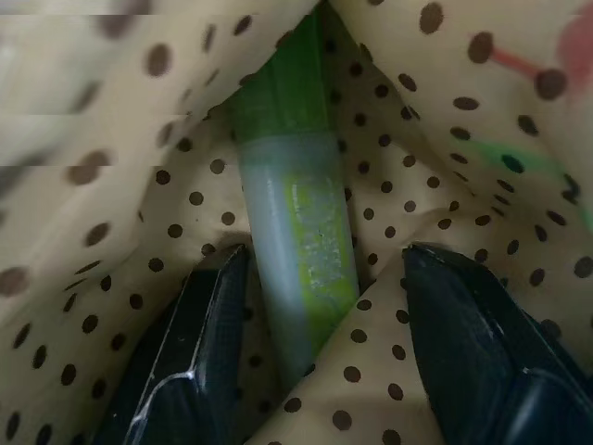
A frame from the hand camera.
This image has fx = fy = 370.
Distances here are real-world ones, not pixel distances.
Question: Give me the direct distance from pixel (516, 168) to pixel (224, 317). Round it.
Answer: approximately 6 cm

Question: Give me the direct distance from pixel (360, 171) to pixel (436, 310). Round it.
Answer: approximately 4 cm

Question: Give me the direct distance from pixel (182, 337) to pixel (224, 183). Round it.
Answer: approximately 5 cm

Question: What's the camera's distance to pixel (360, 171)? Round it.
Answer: approximately 10 cm

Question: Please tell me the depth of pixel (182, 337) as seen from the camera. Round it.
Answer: approximately 6 cm

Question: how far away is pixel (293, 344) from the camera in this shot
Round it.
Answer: approximately 9 cm

